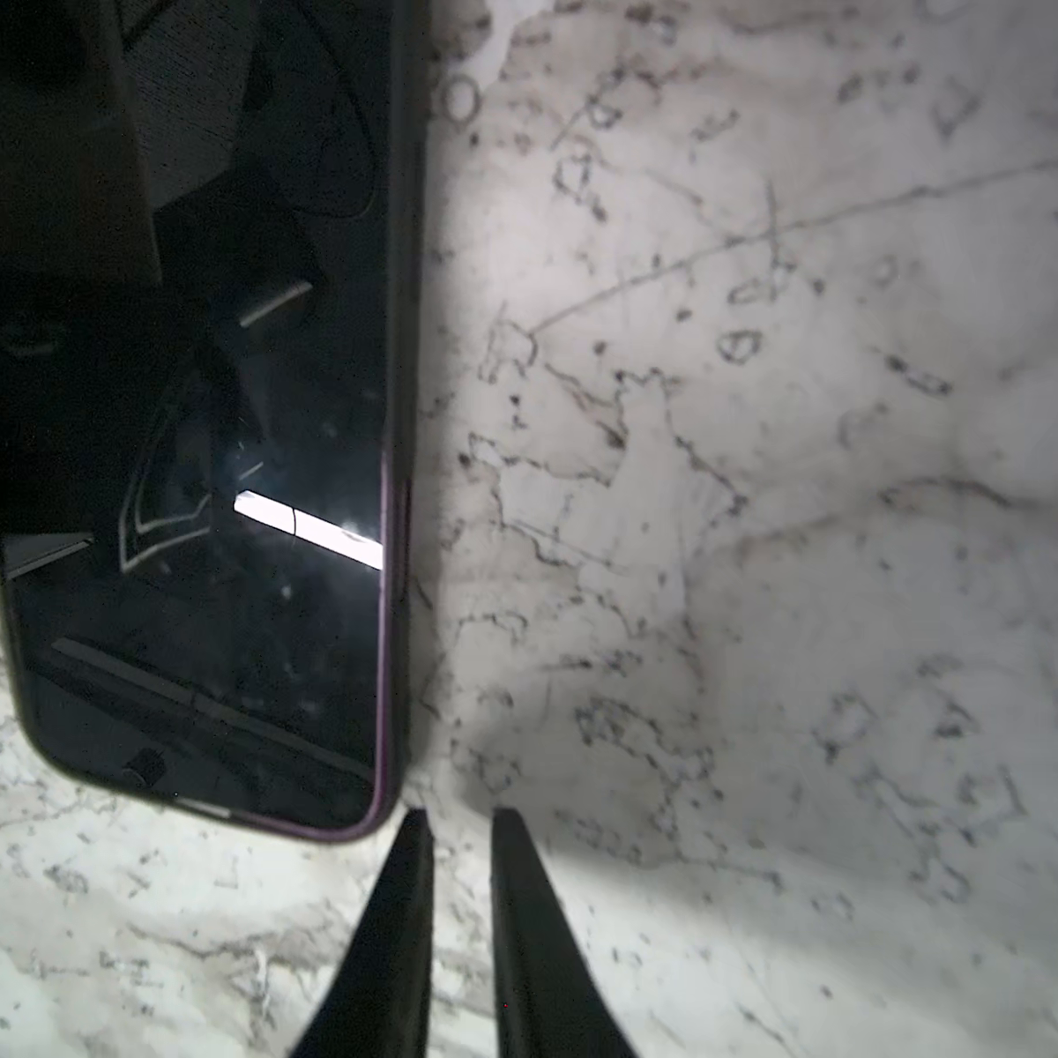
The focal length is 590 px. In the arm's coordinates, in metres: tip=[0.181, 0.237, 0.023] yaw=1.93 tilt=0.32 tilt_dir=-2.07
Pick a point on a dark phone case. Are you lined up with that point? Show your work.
Dark phone case: pixel (409, 104)
Where the gripper would land: (472, 796)
Gap right in the picture: about -0.007 m
Gap up in the picture: about 0.102 m
Picture right, in the arm's axes = (cos(yaw), sin(yaw)) = (cos(1.93), sin(1.93)) = (-0.352, 0.936)
Picture up, in the arm's axes = (-sin(yaw), cos(yaw)) = (-0.936, -0.352)
Move = gap right * picture right + gap up * picture up = -0.007 * (-0.352, 0.936) + 0.102 * (-0.936, -0.352) = (-0.093, -0.042) m
Goal = tip + move = (0.181, 0.237) + (-0.093, -0.042) = (0.088, 0.195) m
Length of the move = sqrt((-0.093)^2 + (-0.042)^2) = 0.102 m
Lined up (within 0.02 m)? 0.102 >= 0.02, so no
